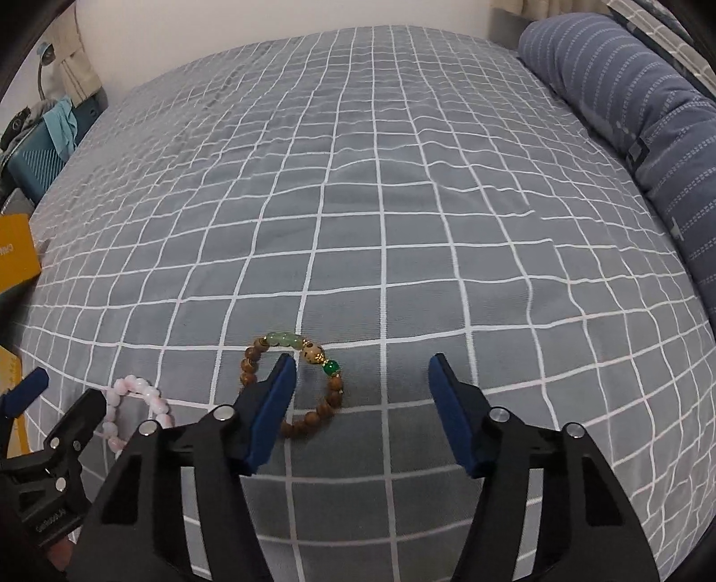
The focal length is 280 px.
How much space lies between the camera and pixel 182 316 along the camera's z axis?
0.534 ft

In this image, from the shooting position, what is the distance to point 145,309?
166mm

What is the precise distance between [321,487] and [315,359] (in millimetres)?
69

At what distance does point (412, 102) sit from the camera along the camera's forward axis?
0.34m

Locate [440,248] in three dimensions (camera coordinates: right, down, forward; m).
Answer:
(0.053, -0.031, 0.189)

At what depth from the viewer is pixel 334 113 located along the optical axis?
0.32 metres

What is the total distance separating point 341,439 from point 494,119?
1.409 feet

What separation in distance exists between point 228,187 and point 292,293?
6.15 inches

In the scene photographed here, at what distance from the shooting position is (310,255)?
7.44 inches

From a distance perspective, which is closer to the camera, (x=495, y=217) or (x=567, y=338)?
(x=567, y=338)

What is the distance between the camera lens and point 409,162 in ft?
0.82

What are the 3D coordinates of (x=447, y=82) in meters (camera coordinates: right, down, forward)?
(0.154, -0.391, 0.388)

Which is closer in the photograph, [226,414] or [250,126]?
[226,414]

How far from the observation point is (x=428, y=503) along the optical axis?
10.4 cm

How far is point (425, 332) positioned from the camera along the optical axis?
15.3 cm

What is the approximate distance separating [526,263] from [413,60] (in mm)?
537

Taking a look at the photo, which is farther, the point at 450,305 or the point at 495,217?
the point at 495,217
